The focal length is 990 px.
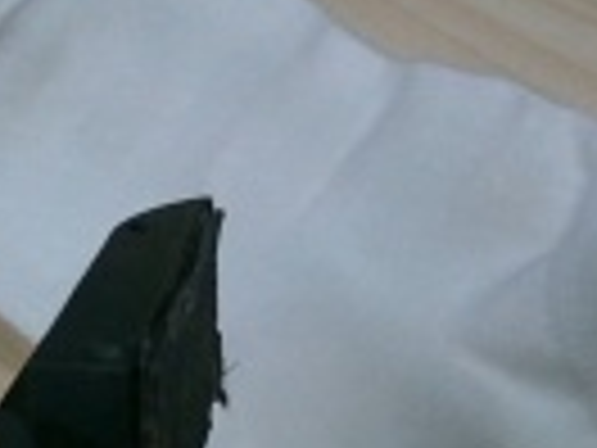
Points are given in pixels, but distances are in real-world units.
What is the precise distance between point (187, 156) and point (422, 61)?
0.159 ft

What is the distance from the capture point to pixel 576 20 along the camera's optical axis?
18.8 centimetres

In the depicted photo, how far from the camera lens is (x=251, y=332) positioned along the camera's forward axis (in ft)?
0.532

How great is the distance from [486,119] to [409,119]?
0.014 metres

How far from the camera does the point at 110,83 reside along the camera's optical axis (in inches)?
7.33

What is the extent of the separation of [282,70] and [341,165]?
2.3cm

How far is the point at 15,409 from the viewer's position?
0.076m

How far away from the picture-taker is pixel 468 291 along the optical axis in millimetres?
162

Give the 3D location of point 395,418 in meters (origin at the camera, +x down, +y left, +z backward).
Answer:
(0.030, -0.015, -0.153)

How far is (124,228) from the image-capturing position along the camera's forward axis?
0.319 ft

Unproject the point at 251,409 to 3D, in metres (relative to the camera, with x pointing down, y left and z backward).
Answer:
(0.029, 0.007, -0.155)

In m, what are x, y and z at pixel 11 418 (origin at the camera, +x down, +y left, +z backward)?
(0.014, 0.021, -0.074)

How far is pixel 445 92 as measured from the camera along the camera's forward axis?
0.175 metres

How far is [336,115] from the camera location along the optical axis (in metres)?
0.177

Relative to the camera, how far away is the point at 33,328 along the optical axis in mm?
167

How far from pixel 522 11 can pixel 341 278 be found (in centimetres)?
6.8
